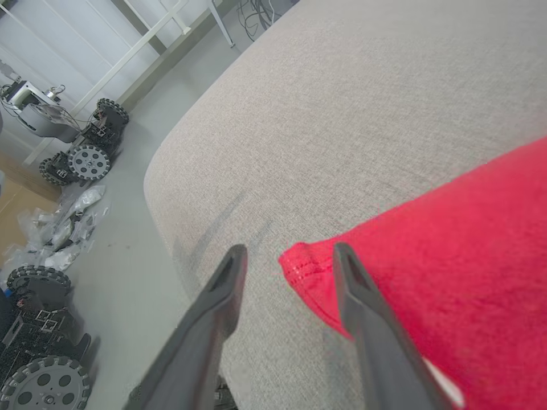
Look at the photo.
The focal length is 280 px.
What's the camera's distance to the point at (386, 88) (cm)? The camera is 21.5 cm from the point at (386, 88).
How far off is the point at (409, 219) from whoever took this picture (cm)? The camera is 13.1 cm from the point at (409, 219).
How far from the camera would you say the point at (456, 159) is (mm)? The point at (456, 159) sits about 150 mm away.
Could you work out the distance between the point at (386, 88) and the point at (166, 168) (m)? 0.257 m
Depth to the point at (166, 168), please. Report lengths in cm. I'd estimate 34.6 cm.
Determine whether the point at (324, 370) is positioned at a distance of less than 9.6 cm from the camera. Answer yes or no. No.
